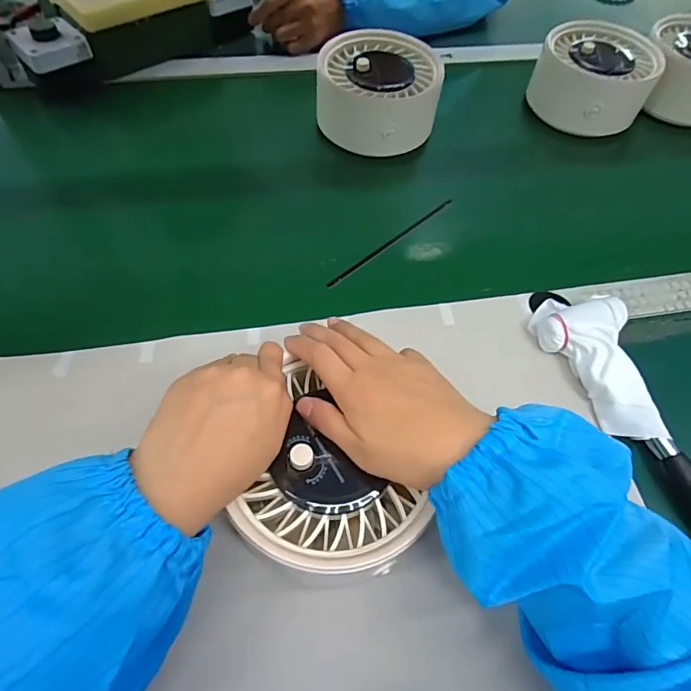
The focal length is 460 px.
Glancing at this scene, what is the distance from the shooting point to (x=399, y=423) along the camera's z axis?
249 mm

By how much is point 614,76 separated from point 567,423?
51.7cm

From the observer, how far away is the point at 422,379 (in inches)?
10.48

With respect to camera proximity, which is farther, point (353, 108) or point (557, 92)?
point (557, 92)

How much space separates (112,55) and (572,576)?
0.712 m

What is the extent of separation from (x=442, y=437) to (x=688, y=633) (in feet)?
0.468

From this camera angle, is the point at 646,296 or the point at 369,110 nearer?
the point at 646,296

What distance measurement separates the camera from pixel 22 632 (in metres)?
0.177

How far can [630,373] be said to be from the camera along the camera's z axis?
0.368 metres

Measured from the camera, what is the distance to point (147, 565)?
0.636 ft

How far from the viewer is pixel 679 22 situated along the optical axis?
1.974ft

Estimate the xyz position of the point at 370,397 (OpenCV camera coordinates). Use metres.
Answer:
(0.014, 0.029, 0.259)

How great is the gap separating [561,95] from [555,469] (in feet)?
1.747

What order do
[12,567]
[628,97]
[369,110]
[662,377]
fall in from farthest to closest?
[628,97], [369,110], [662,377], [12,567]

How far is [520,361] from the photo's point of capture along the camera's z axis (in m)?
0.407

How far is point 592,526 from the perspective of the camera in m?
0.199

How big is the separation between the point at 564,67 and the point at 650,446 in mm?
448

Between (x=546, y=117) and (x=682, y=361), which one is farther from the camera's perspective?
(x=546, y=117)

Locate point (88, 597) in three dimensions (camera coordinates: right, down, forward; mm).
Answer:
(-102, 100, 183)

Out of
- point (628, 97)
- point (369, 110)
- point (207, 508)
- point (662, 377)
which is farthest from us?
point (628, 97)

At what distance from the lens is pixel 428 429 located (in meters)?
0.243

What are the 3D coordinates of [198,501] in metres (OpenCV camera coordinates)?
(-0.068, 0.072, 0.213)

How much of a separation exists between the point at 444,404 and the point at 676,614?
0.143 metres
